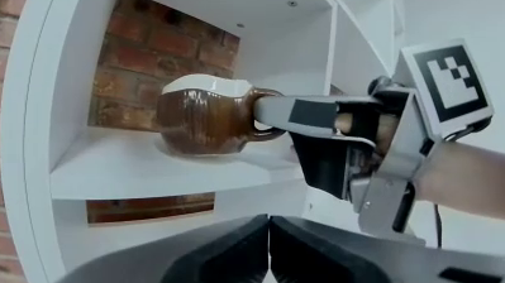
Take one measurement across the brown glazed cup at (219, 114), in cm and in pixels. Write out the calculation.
Real size ≈ 6.9 cm
Endpoints: (219, 77), (219, 154)
Size in the image = 154 - 77 = 77 px
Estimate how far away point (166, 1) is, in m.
0.275
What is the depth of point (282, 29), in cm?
31.0
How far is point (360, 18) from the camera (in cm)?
61.1
